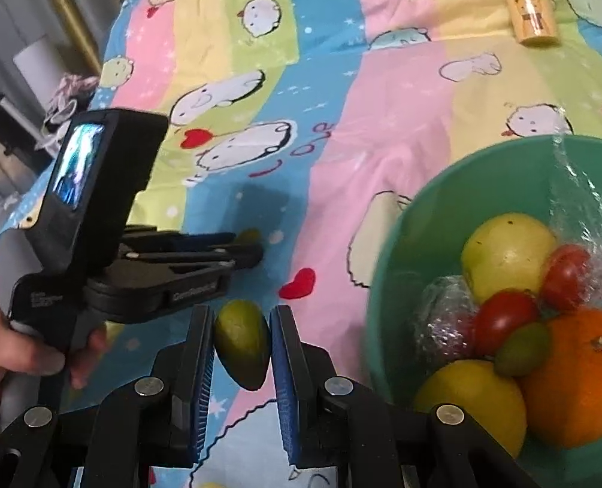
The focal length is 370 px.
Camera distance of the green bowl @ (404, 223)?
=> About 16.2 cm
Does the spot at pixel (337, 264) appear deeper in the image than the spot at pixel (174, 487)? Yes or no?
=> Yes
